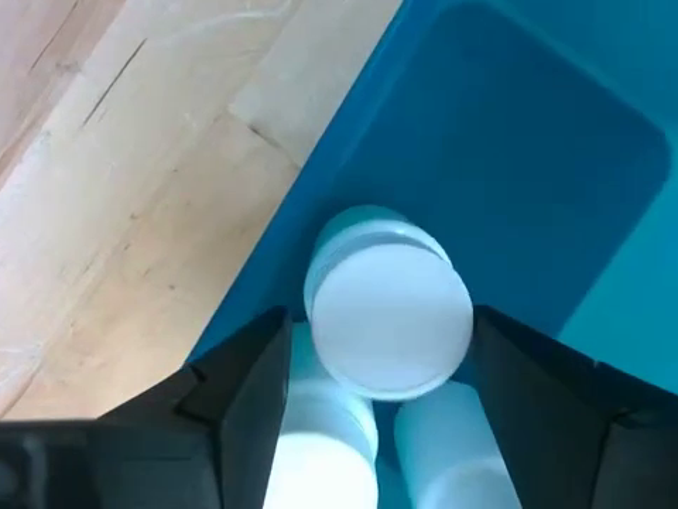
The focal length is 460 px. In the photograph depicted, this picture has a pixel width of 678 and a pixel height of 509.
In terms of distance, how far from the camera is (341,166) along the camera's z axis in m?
0.161

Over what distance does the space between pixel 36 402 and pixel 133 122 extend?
0.113 metres

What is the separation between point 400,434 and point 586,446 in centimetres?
11.4

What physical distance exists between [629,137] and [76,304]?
0.211m

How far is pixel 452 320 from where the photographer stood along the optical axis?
0.099 meters

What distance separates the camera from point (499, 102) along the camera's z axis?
159 mm

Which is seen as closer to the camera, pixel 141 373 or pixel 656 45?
pixel 656 45

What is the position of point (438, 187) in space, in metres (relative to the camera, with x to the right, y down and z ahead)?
(0.036, -0.024, 0.164)

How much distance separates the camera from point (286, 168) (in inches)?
6.39

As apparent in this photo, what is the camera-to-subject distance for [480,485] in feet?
0.399

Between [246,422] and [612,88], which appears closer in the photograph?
[246,422]

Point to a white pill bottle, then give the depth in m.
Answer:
(389, 318), 0.099 m

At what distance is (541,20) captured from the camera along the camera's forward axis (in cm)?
15.3

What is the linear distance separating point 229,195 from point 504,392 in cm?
11.5

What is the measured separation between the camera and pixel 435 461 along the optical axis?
0.452 ft

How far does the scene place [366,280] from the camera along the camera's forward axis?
0.097m

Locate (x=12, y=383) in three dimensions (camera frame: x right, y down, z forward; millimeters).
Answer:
(-124, 49, 174)

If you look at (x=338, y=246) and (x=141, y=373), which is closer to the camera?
(x=338, y=246)
